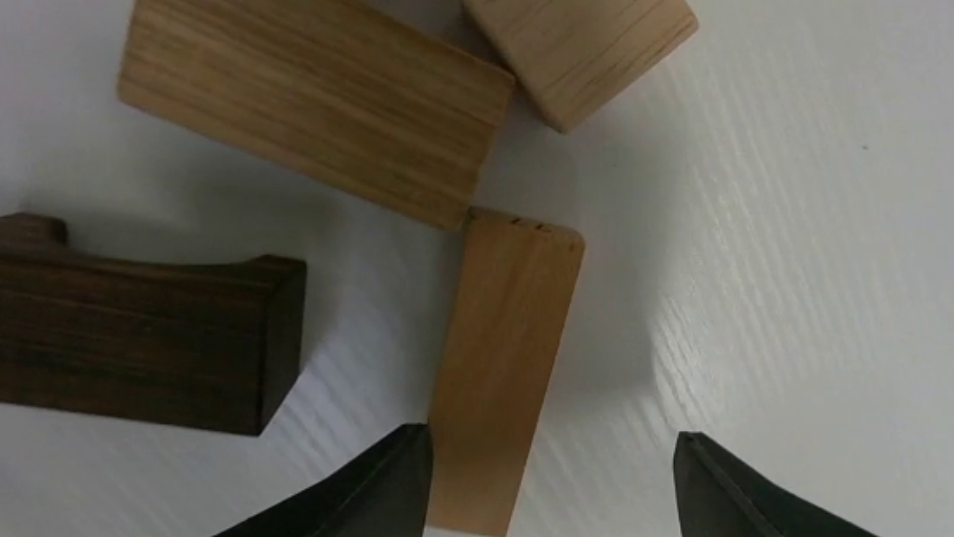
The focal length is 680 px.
Operator: Shove the tan cube located at (577, 18) toward the wide tan block located at (312, 75): does it go left or right in this picture?
Robot: left
Operator: If objects in the photo were listed from top to bottom, which of the narrow tan bar or the wide tan block located at (312, 75) would come earlier?
Robot: the wide tan block
Operator: If a box is put right beside the tan cube located at (577, 18) on its left-hand side in the picture, is it horizontally closer to the wide tan block located at (312, 75) than the tan cube located at (577, 18) is?
Robot: yes
Operator: Compared with the narrow tan bar, does the tan cube located at (577, 18) have more room between it and the photo's bottom edge?
Robot: yes
